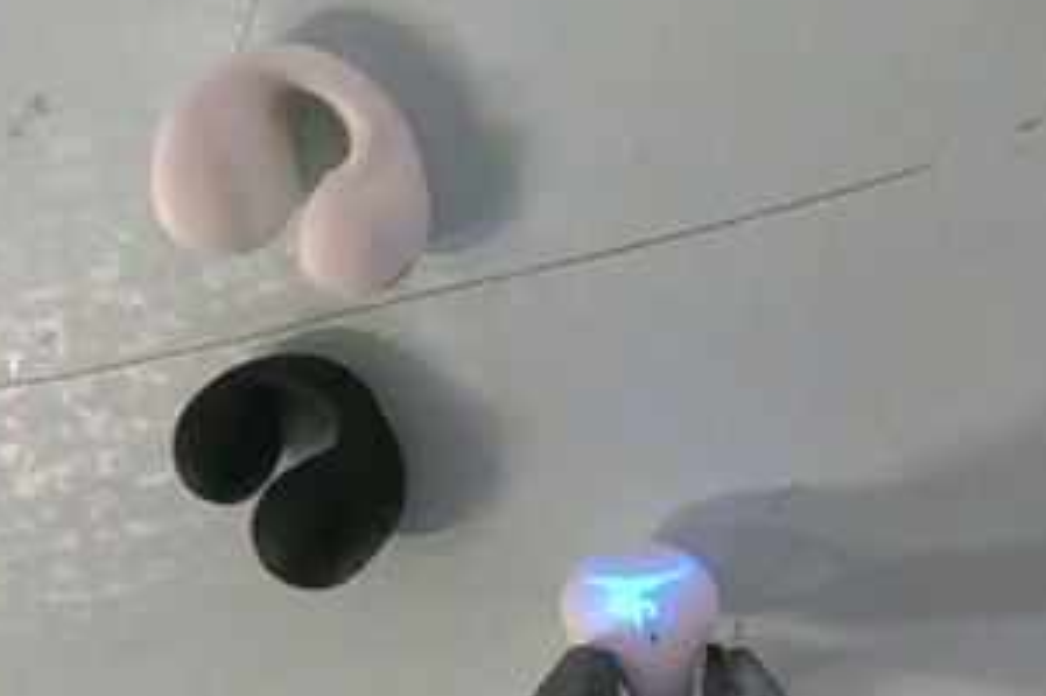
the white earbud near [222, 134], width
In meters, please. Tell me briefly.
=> Edge to edge, the white earbud near [222, 134] spans 0.019 m.
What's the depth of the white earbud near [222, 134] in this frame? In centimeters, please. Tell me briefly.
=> The camera sees the white earbud near [222, 134] at a depth of 14.7 cm.
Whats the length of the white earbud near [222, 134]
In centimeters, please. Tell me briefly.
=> The physical length of the white earbud near [222, 134] comes to roughly 2.7 cm.
